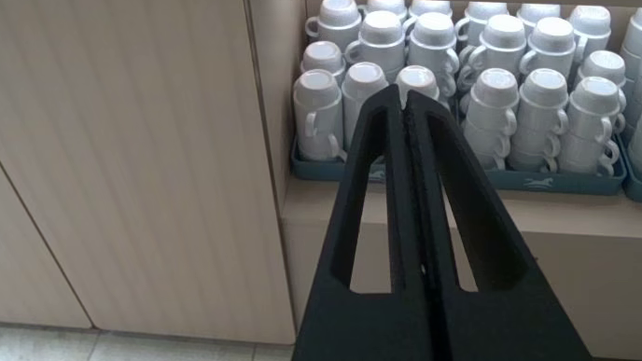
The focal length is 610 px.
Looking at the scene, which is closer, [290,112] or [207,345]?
[290,112]

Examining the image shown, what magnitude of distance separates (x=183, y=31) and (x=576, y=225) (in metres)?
0.63

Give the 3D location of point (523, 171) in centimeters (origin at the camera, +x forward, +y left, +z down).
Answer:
(93.7, -31.6, -1.6)

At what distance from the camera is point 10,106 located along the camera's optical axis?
823mm

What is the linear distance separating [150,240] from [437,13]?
1.911ft

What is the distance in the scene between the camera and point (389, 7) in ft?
3.16

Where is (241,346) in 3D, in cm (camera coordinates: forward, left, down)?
(124.2, 15.6, 32.5)

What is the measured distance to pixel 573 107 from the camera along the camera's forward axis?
2.865 feet

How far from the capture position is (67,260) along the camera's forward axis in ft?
3.54

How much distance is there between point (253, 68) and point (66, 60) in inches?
9.13

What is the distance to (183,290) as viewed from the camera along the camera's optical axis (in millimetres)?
1105

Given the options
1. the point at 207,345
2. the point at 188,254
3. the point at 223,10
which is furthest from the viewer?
the point at 207,345

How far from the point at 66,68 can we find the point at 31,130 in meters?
0.14

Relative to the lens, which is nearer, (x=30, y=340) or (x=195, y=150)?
(x=195, y=150)

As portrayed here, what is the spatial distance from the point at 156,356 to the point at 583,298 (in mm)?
809

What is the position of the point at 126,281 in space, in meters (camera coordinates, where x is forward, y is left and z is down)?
(1.107, 0.341, 0.175)

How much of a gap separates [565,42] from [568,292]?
0.41 m

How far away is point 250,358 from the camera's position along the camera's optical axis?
1223 millimetres

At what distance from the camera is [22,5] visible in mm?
696

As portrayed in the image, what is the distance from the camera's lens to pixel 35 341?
1.28 metres

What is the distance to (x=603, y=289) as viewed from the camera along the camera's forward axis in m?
0.99

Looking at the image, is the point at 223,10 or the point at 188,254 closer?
the point at 223,10

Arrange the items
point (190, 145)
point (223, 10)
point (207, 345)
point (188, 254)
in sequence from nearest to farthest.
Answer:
point (223, 10)
point (190, 145)
point (188, 254)
point (207, 345)
